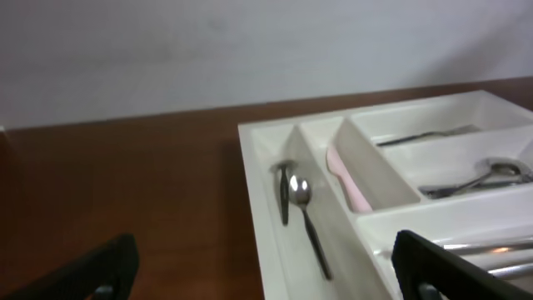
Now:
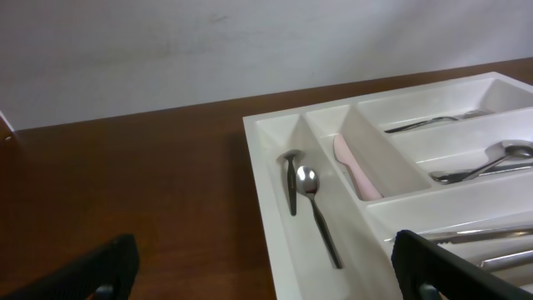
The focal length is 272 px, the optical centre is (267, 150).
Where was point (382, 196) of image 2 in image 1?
[373, 208]
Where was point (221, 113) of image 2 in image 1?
[215, 120]
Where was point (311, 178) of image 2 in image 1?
[304, 189]
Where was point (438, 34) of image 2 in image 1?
[430, 52]
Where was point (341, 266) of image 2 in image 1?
[330, 277]
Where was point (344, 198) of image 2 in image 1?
[335, 210]
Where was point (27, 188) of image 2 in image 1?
[14, 189]
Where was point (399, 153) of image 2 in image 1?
[390, 167]
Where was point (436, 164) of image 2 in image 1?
[426, 178]
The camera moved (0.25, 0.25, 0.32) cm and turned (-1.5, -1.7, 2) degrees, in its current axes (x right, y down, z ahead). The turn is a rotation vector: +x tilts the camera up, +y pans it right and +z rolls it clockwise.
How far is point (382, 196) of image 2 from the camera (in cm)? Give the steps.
Same point in image 1: (373, 208)
Lens distortion: small
Corrected for the turn = (373, 208) rotated by (1.5, 1.7, -2) degrees = (384, 197)
Disparity in x = 384 − 382 = 2 px, too small to triangulate
Depth ≈ 31.9 cm
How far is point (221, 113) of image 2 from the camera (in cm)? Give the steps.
Same point in image 1: (215, 120)
Lens distortion: small
Corrected for the turn = (215, 120) rotated by (1.5, 1.7, -2) degrees = (222, 115)
Disparity in y = 115 − 113 = 2 px, too small to triangulate
Depth ≈ 56.5 cm
